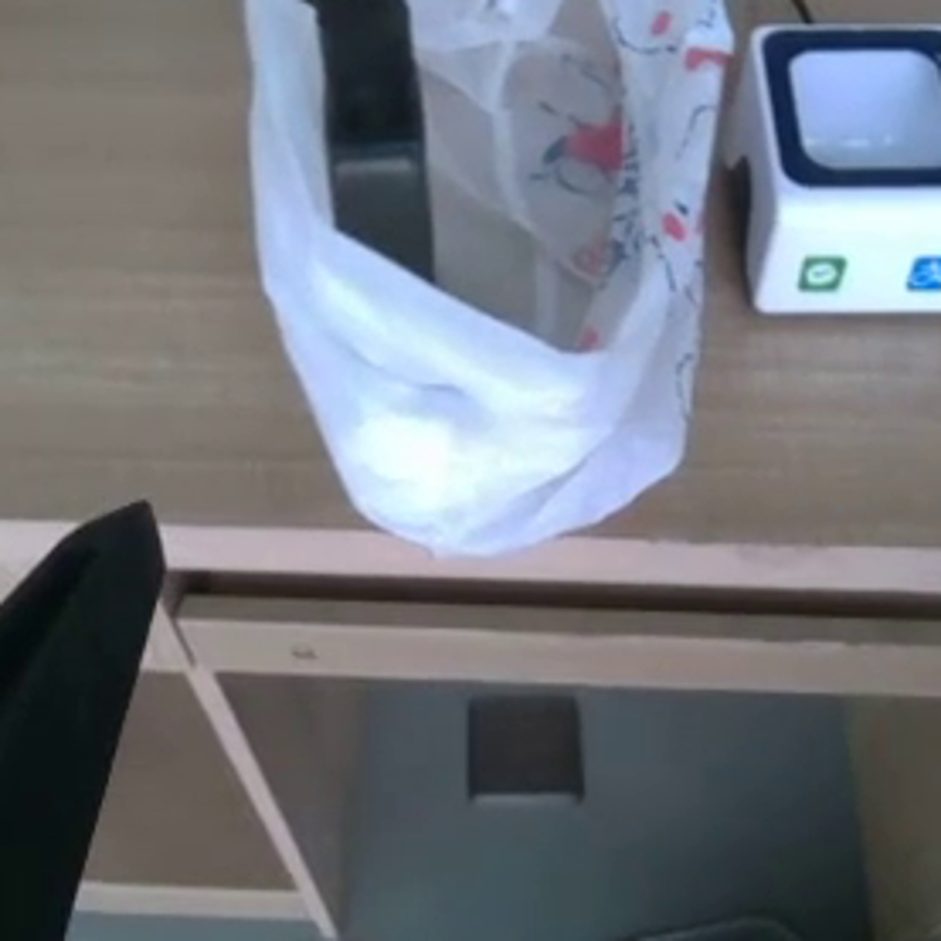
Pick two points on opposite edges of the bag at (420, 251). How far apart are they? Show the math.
Actual size ≈ 13.8 cm
Opposite edges: (259, 251), (701, 251)
Apparent size = 701 - 259 = 442 px
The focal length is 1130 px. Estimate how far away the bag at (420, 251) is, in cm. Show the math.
Depth = focal length · actual size / apparent size = 1130 · 13.8 / 442 = 35.3 cm
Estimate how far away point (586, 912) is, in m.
1.059
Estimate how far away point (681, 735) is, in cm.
116.0
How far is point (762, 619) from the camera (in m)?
0.512
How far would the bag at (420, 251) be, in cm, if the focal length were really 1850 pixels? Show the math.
Depth = focal length · actual size / apparent size = 1850 · 13.8 / 442 = 57.8 cm
